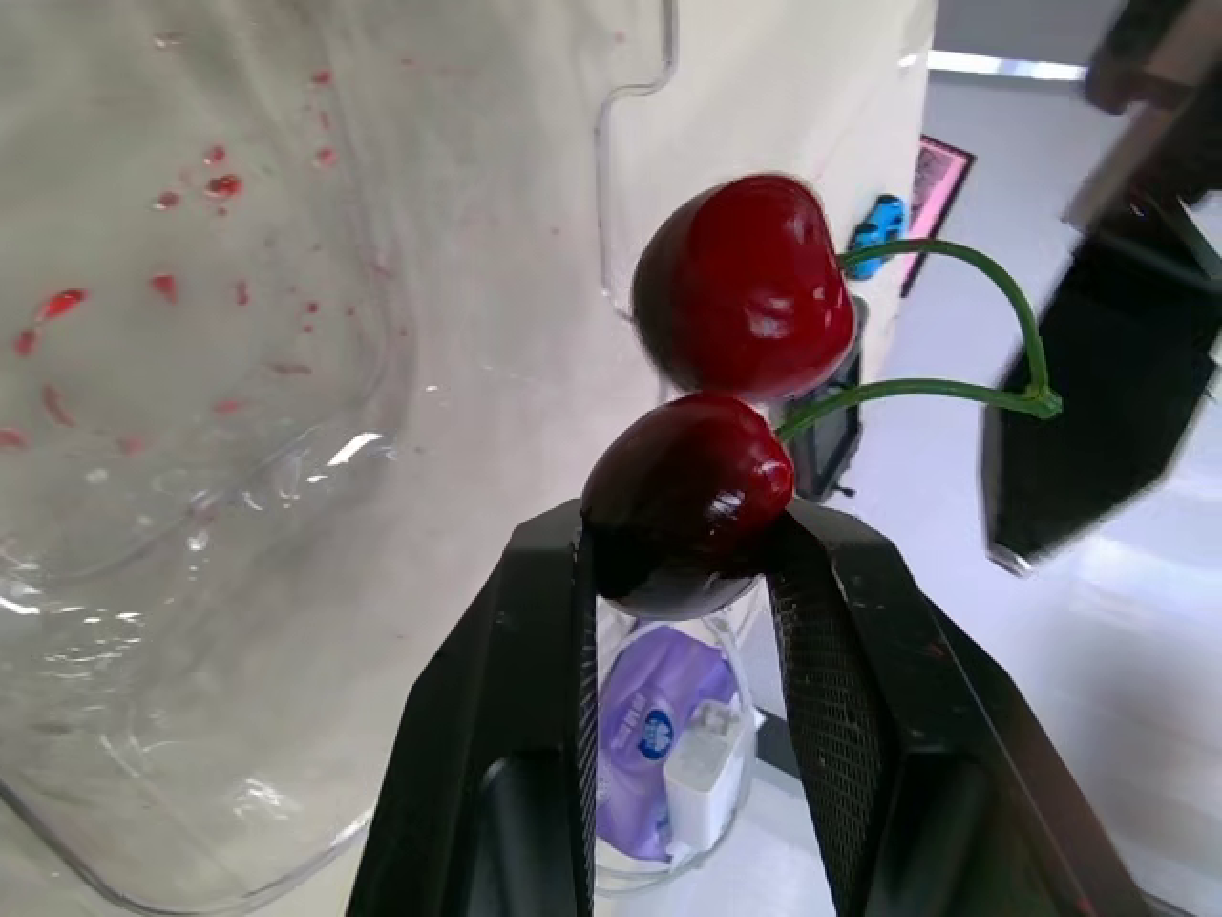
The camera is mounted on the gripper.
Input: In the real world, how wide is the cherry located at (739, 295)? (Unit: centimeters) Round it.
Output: I'd put it at 3 centimeters.
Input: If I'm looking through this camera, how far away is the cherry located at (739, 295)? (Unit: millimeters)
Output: Depth: 92 millimeters.
